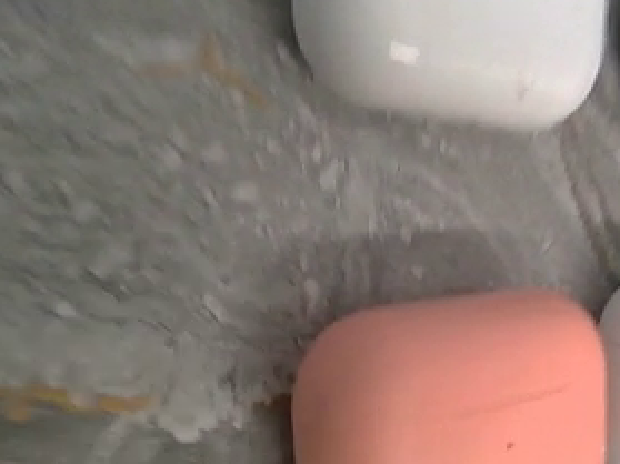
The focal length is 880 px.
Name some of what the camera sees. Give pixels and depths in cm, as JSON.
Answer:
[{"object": "pink case", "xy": [450, 440], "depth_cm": 12.5}]

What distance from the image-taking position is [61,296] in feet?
0.385

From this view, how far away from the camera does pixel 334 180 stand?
0.141 meters

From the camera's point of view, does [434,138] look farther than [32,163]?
Yes

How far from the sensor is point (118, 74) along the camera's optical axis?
0.122m

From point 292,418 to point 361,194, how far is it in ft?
0.125

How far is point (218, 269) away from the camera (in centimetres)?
13.0

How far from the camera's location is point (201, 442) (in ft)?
0.421

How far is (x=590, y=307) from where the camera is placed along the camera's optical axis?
17.5cm

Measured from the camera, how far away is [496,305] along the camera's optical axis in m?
0.139

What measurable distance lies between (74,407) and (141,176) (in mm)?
33

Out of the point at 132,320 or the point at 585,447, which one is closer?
the point at 132,320

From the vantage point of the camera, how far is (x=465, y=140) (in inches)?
6.16

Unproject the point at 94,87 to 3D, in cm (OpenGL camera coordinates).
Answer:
(-2.9, 1.9, -12.0)

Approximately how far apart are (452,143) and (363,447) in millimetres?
60

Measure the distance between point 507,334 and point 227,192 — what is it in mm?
49

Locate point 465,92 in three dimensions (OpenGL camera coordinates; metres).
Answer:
(0.024, 0.022, -0.136)
